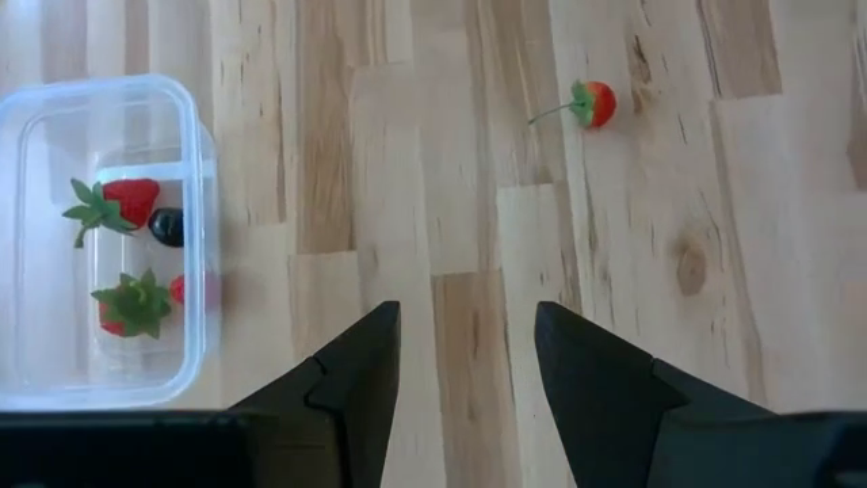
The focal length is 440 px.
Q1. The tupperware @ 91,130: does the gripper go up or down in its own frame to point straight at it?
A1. up

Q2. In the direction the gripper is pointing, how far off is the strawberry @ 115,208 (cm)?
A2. roughly 16.5 centimetres

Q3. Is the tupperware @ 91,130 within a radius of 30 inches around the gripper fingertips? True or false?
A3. true

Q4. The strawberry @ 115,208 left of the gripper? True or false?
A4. true

